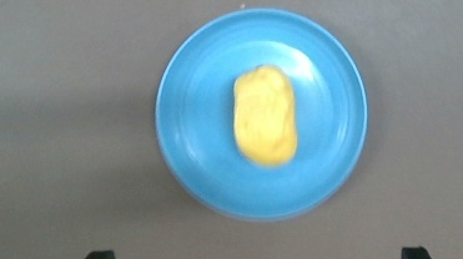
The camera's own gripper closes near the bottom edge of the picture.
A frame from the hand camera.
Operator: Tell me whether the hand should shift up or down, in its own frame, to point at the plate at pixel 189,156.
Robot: Down
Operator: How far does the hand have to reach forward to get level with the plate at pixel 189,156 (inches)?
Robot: ~11.6in
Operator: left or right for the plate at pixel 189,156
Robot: Left
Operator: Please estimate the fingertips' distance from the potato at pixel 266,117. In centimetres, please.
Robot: ~27.0cm
